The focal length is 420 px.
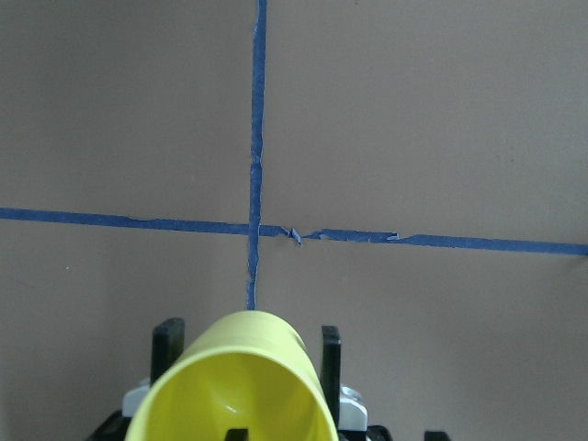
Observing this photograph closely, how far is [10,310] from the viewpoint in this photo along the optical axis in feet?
1.276

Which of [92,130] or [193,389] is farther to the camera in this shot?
[92,130]

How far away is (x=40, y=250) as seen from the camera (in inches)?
14.82

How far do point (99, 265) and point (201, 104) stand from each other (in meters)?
0.170

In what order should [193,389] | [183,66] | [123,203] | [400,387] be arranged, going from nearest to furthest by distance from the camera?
[193,389] < [183,66] < [123,203] < [400,387]

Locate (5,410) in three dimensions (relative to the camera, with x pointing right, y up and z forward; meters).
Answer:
(-0.282, -0.186, 0.411)

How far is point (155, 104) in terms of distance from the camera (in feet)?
1.144

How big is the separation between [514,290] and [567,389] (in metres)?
0.116

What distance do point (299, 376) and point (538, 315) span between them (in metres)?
0.313

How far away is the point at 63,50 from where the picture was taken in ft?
1.116

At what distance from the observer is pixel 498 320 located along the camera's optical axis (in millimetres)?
386

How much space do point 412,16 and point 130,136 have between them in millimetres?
246

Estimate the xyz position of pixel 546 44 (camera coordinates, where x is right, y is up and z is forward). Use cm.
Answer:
(19.9, 13.8, 33.5)

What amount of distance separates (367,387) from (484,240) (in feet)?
0.571

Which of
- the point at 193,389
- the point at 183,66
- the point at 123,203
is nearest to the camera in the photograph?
the point at 193,389

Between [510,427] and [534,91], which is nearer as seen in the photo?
[534,91]

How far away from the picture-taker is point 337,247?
0.373 metres

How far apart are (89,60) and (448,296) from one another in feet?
1.196

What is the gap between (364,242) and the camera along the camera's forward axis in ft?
1.221

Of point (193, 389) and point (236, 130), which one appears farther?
point (236, 130)

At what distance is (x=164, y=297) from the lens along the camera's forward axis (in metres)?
0.385

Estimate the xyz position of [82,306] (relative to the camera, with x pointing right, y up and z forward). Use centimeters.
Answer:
(-19.4, -8.0, 38.7)

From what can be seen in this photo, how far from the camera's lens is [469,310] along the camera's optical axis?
38.5 cm
